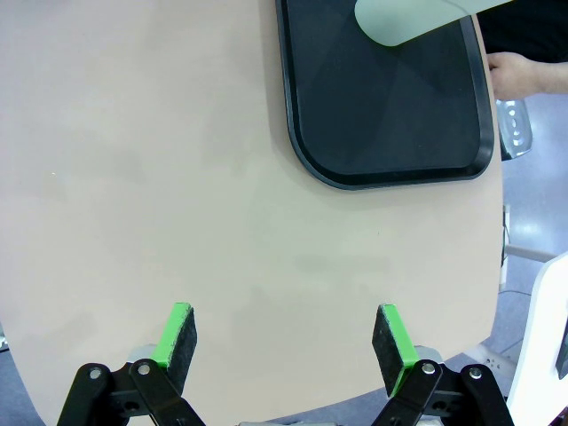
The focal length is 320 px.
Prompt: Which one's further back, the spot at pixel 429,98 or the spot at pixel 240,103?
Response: I think the spot at pixel 429,98.

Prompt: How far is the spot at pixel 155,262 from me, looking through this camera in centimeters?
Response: Roughly 26.2 centimetres from the viewpoint.

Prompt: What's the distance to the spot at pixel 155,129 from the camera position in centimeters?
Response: About 25.1 centimetres from the camera.

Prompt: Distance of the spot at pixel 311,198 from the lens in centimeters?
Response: Its depth is about 29.4 centimetres.

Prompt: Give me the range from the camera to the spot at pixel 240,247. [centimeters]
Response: I'd say 28.1 centimetres.

